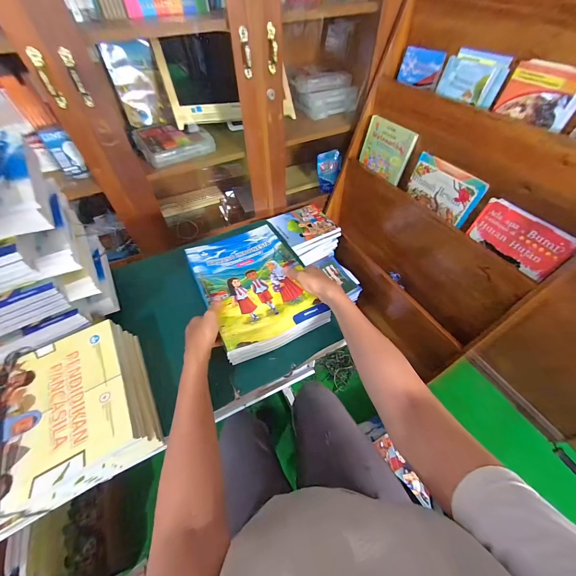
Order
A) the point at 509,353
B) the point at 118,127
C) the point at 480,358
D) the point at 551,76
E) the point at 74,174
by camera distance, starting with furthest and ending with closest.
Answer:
the point at 480,358 → the point at 509,353 → the point at 74,174 → the point at 118,127 → the point at 551,76

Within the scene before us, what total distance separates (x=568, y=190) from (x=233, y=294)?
797mm

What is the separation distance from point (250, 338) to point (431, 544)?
1.062 ft

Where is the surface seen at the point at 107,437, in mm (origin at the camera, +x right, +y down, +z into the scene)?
(-236, 196, 347)

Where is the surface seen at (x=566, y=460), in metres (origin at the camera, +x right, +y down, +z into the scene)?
(1.006, 0.624, 0.955)

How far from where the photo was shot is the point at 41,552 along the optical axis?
0.614 m

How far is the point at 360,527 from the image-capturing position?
0.868ft

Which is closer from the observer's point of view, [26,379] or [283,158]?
[26,379]

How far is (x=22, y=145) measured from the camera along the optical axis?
386 millimetres

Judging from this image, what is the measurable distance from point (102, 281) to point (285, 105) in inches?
38.46

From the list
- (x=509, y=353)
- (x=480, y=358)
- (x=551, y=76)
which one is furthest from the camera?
(x=480, y=358)

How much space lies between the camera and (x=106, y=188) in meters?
0.820

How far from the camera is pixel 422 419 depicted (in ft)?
1.082

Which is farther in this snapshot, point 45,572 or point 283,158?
point 283,158

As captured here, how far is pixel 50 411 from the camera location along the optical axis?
1.209 feet

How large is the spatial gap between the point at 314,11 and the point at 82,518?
1836 millimetres

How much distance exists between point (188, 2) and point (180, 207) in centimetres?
70.6

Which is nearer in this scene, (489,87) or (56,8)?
(56,8)

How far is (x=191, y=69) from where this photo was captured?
87.4 cm

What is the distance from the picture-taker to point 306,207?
3.821 ft

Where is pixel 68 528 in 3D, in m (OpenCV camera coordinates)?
(-0.589, 0.645, 0.710)

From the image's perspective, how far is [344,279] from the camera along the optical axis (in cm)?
109.0

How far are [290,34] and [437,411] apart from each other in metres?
1.666
